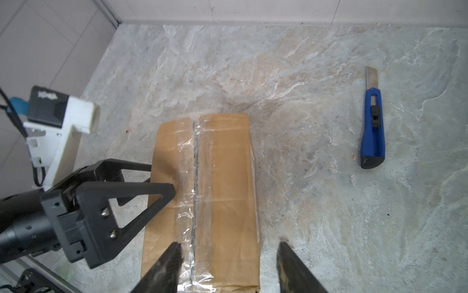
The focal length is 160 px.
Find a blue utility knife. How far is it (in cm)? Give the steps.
Location: (373, 132)
Opposite edges: (372, 67), (372, 168)
Size in the image = 168 − 67 = 101 px
Actual size ≈ 20.7 cm
Distance = focal length × actual size ÷ size in the image = 160 × 20.7 ÷ 101 = 32.8 cm
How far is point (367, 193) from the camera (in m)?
0.290
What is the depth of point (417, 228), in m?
0.262
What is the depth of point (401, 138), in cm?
30.3
